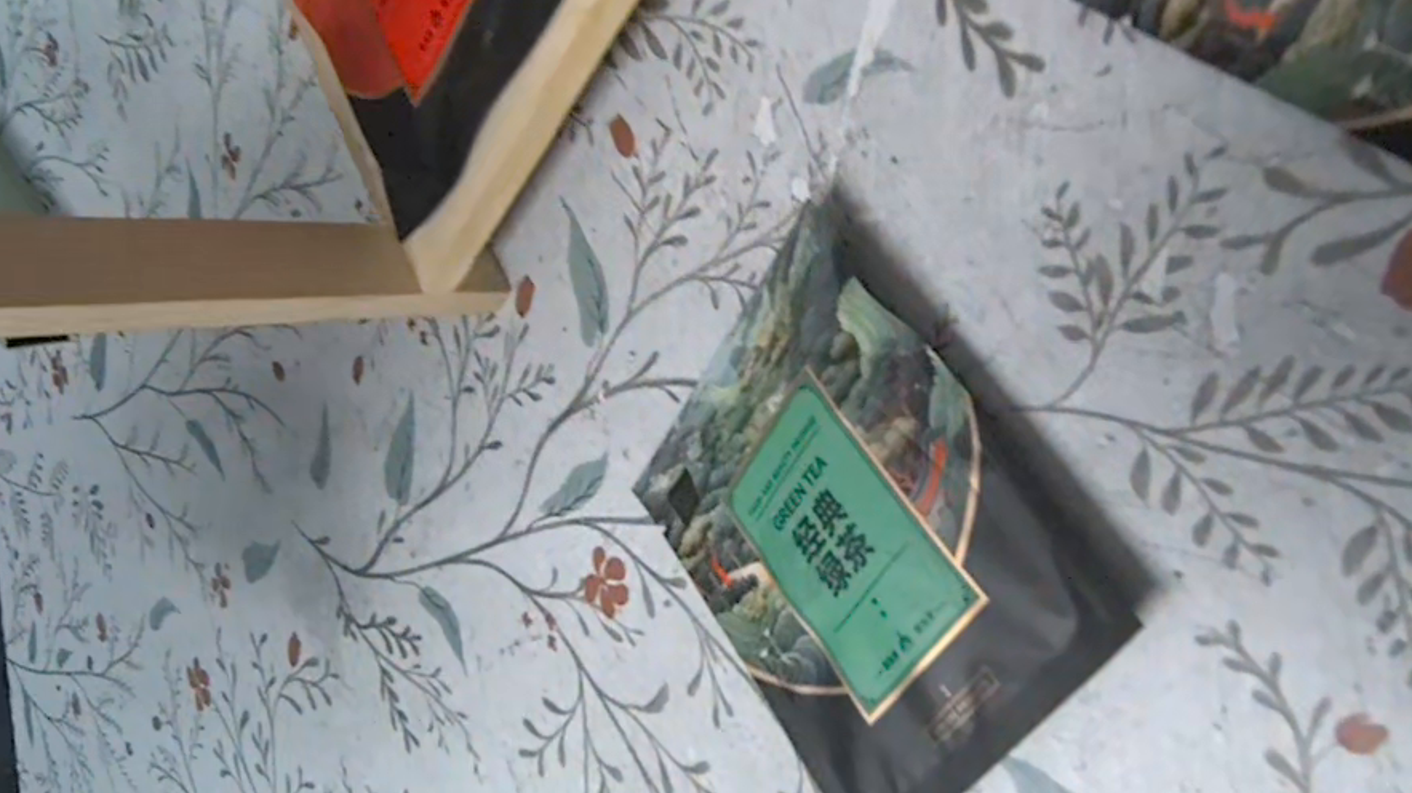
Along its longest axis, how long is the green label @ 869,576? Answer in cm. No need to be exact. Spell it out. -> Five centimetres
Along the viewing direction, how far away is the green label @ 869,576? Answer in cm. No need to be exact. Spell it out. -> Nineteen centimetres
